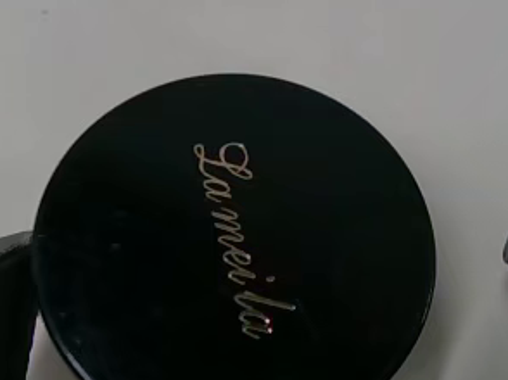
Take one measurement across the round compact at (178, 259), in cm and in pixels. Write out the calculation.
Actual size ≈ 4.9 cm
Edges: (33, 259), (434, 259)
Size in the image = 434 − 33 = 401 px
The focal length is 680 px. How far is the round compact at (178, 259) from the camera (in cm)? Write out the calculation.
Distance from the camera = focal length × actual size / size in the image = 680 × 4.9 / 401 = 8.3 cm
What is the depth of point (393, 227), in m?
0.086
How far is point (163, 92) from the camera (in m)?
0.093
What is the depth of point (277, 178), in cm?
8.8
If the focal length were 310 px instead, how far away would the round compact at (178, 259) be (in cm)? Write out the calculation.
Distance from the camera = focal length × actual size / size in the image = 310 × 4.9 / 401 = 3.8 cm
